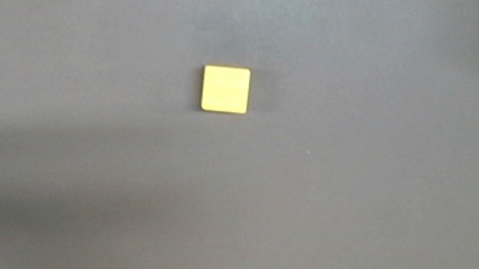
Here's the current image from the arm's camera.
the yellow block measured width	5 centimetres
